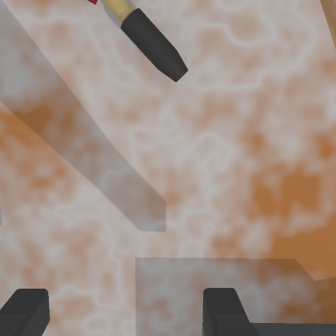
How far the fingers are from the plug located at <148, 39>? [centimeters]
Estimated at 8.1 cm.
